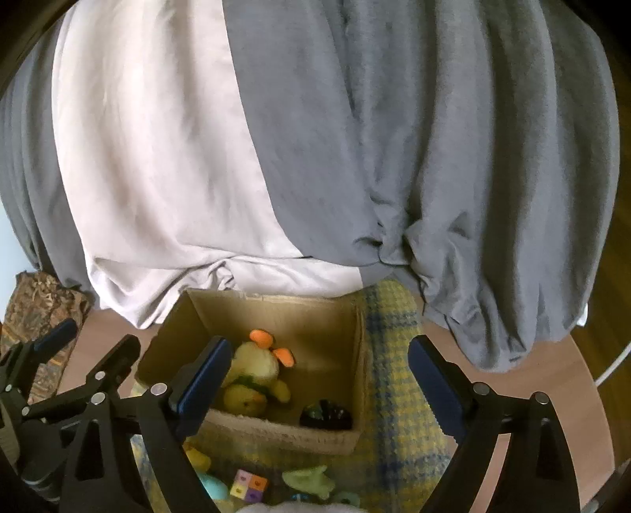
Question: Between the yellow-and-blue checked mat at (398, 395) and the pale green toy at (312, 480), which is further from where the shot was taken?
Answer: The yellow-and-blue checked mat

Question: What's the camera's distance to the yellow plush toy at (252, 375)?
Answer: 28.6 centimetres

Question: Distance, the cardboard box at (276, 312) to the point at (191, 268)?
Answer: 28.3 centimetres

